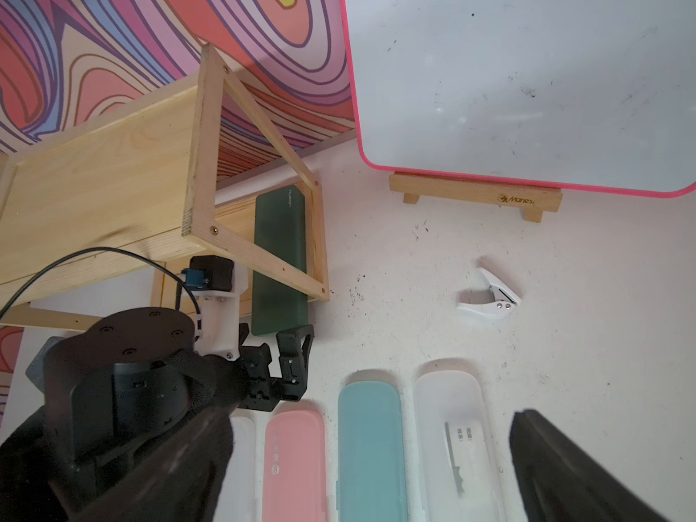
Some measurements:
Aligning the TCP with the pink case at (x=295, y=432) requires a shift to the left.
Relative to where the jaws point in the wrist view, the pink-rimmed whiteboard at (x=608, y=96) is 0.093 m up.
To face the wooden easel at (x=535, y=200) head-on, the hand should translate 0.172 m to the right and 0.001 m up.
The fingertips would draw level with the pink case at (x=295, y=432) after a forward move of 0.170 m.
Straight-line range from the fingertips to the dark green case at (x=280, y=303): 0.309 m.
